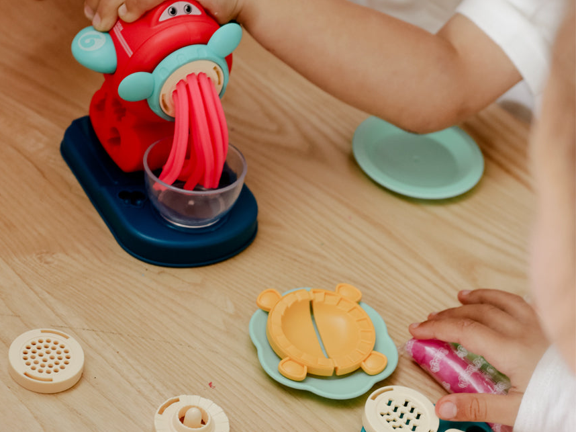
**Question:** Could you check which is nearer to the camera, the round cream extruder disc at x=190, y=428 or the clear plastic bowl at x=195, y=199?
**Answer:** the round cream extruder disc

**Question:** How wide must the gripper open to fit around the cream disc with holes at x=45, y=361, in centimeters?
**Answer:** about 4.8 centimeters

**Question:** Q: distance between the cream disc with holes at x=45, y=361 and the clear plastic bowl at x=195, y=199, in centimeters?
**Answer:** about 16.8 centimeters

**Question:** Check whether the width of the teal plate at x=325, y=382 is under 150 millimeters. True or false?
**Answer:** true

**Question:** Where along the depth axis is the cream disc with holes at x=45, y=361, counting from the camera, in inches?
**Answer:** about 28.9 inches

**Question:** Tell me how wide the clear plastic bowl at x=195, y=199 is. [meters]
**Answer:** about 0.068 meters

